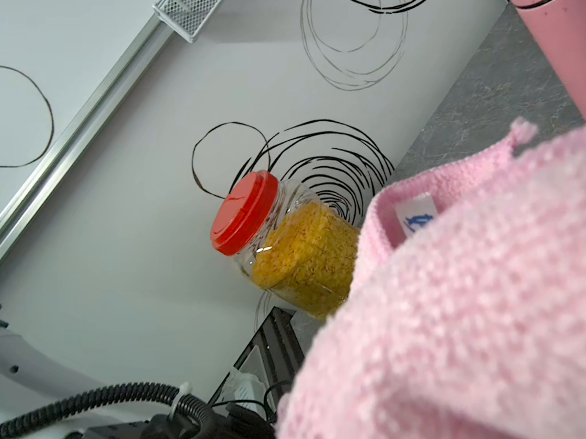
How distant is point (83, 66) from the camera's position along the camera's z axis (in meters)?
0.581

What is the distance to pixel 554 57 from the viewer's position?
24.5 centimetres

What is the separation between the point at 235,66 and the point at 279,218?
0.855 feet

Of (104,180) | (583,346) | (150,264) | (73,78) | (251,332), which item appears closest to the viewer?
(583,346)

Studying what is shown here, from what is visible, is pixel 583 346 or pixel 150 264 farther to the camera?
pixel 150 264

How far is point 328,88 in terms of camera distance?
2.152 feet

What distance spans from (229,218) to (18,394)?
0.240 meters

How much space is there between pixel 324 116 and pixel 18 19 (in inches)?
15.82

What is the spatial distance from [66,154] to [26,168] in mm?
57

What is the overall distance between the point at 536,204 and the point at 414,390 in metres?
0.026

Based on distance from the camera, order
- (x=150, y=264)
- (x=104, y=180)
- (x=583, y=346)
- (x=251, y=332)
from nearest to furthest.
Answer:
(x=583, y=346)
(x=104, y=180)
(x=150, y=264)
(x=251, y=332)

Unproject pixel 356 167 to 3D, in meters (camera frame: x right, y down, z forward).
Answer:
(0.120, -0.090, 0.702)

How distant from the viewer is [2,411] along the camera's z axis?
0.905ft

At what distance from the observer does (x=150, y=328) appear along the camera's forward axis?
2.329 ft

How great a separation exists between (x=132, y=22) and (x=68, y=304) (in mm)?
390

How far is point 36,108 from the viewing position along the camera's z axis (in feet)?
1.923

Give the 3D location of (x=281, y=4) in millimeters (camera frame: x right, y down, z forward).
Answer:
(-14, -313, 608)

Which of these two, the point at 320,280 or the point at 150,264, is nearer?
the point at 320,280

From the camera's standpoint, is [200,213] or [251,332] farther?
[251,332]

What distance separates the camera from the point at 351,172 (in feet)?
2.307

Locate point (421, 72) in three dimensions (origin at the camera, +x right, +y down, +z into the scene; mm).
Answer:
(239, -256, 676)

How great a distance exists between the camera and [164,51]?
597mm

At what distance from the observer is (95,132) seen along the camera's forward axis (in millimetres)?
586
